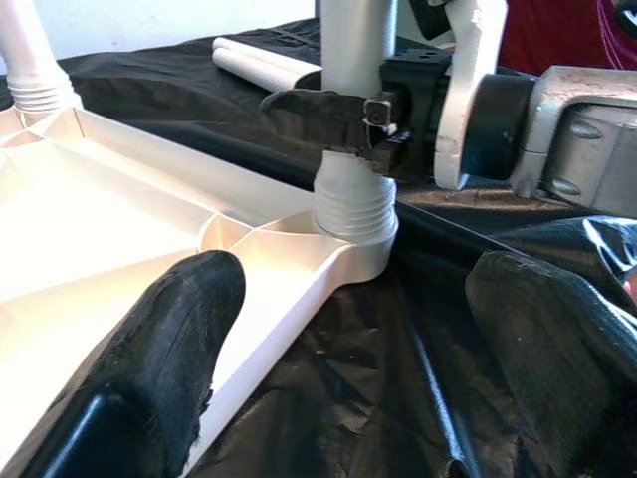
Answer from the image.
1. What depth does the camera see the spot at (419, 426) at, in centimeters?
About 18.0 cm.
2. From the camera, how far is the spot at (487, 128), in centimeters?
About 15.6 cm.
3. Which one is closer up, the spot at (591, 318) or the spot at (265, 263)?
The spot at (591, 318).
